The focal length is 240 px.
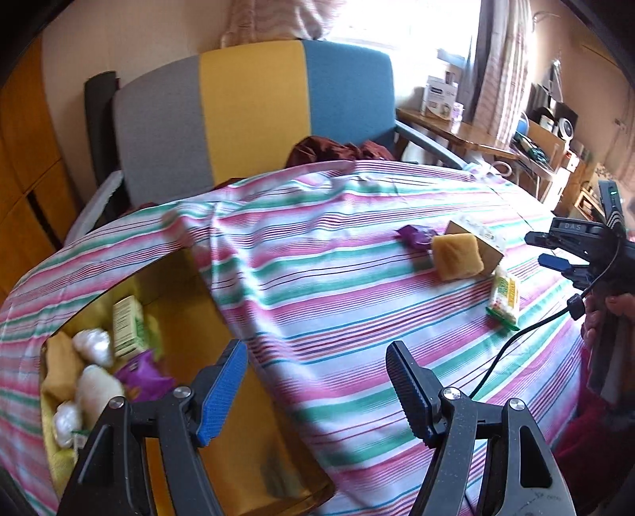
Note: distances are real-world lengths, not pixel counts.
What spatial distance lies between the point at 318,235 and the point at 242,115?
673 millimetres

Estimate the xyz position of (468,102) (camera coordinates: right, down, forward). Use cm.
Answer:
(96.6, -110.7, 100.8)

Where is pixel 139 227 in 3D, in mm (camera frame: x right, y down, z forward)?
(-325, -93, 357)

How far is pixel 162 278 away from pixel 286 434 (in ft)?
0.72

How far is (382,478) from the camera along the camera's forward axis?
0.14m

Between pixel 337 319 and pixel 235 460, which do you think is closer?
pixel 235 460

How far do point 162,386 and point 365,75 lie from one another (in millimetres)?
1074

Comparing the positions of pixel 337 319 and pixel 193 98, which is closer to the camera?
pixel 337 319

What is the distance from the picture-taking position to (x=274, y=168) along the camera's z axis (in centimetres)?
84.4

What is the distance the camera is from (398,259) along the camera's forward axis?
0.32m

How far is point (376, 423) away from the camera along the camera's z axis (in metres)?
0.18

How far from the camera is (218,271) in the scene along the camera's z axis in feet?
0.93

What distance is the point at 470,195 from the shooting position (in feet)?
1.51

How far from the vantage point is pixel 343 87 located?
70.5 cm

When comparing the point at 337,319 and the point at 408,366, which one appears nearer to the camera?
the point at 408,366

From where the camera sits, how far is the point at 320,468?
0.510ft

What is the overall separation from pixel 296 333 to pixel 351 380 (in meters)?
0.07

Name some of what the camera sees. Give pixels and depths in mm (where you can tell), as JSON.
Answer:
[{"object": "black cable", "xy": [505, 347]}, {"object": "dark red cloth", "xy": [337, 149], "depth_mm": 593}, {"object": "gold tray", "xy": [254, 468], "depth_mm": 154}, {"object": "purple packet", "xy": [145, 377], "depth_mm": 172}, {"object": "small green box", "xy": [127, 328], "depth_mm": 201}]
